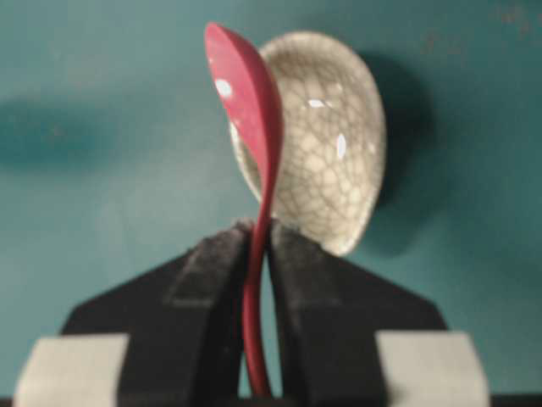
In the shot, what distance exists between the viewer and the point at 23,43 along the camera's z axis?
12.16 inches

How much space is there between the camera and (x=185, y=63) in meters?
0.27

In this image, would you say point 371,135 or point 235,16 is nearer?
point 371,135

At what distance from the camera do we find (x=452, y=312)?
222 millimetres

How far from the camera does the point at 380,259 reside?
0.767ft

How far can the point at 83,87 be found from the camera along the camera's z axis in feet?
0.96

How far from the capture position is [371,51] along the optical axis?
23.8cm

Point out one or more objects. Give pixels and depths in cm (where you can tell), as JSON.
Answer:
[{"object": "spoon", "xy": [249, 110]}, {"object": "dish", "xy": [325, 144], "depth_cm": 23.6}]

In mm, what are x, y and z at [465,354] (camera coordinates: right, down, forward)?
(27, 19, 75)

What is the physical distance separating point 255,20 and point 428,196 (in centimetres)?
11.4

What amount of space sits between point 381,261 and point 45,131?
0.636 feet

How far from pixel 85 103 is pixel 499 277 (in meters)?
0.22

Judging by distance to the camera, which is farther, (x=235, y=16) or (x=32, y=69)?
(x=32, y=69)

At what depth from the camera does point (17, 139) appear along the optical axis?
307 mm

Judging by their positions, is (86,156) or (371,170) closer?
(371,170)

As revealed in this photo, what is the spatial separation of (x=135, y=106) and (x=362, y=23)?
0.392 ft

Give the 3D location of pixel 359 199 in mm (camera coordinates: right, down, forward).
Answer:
(37, -5, 220)

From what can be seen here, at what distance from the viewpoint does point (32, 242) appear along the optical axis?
0.988ft
